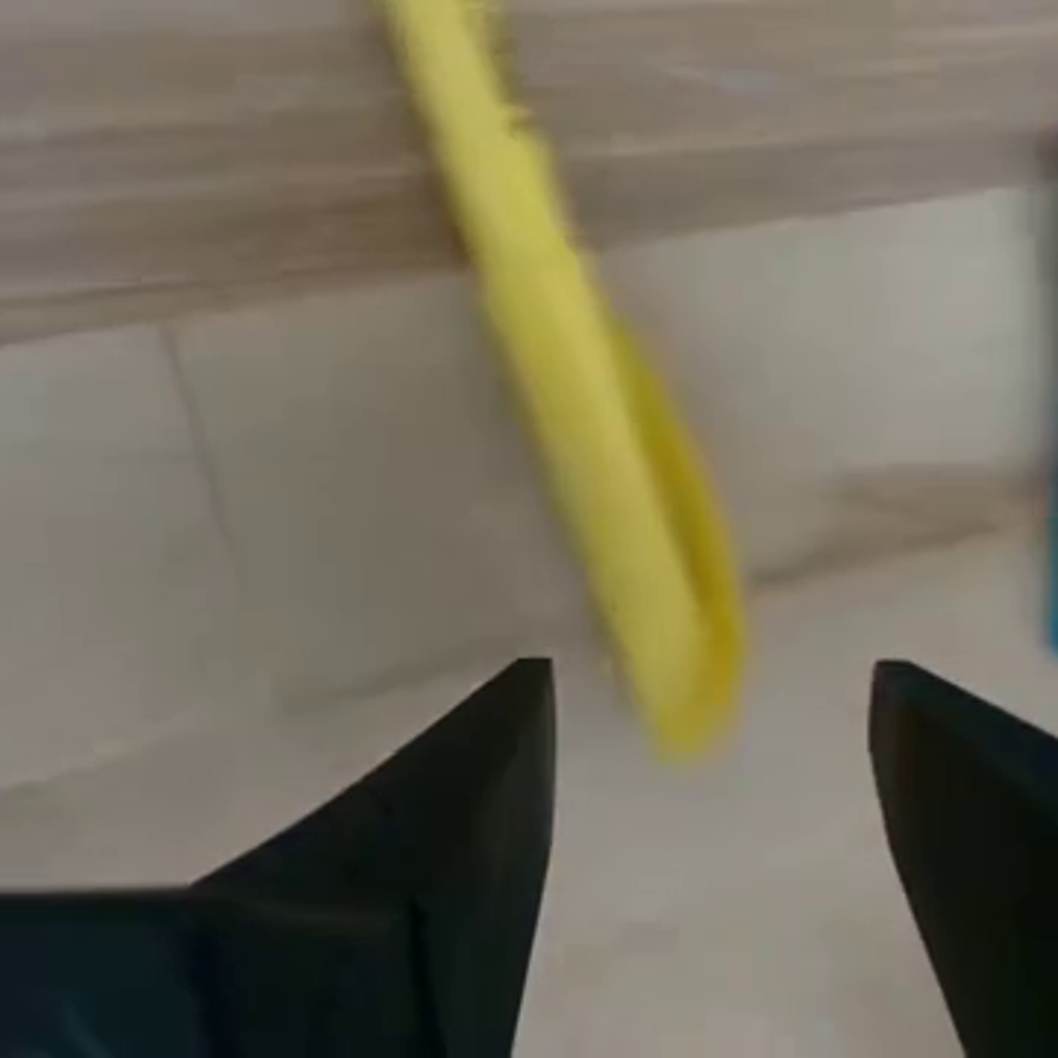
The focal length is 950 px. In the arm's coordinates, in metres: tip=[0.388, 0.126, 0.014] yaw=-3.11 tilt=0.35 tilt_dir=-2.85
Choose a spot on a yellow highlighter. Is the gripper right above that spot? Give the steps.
Yellow highlighter: at (606, 430)
Where the gripper would land: (683, 672)
Error right in the image ≈ -0.010 m
Error up in the image ≈ 0.029 m
Image right, in the arm's axes = (cos(yaw), sin(yaw)) = (cos(-3.11), sin(-3.11)) = (-1.000, -0.032)
Image up, in the arm's axes = (-sin(yaw), cos(yaw)) = (0.032, -1.000)
Move = error right × image right + error up × image up = -0.010 × (-1.000, -0.032) + 0.029 × (0.032, -1.000) = (0.011, -0.029) m
Target = tip + move = (0.388, 0.126) + (0.011, -0.029) = (0.399, 0.097) m
Distance to move = √(0.011² + (-0.029)²) = 0.031 m
Lined up (within 0.02 m)? 0.031 ≥ 0.02, so no
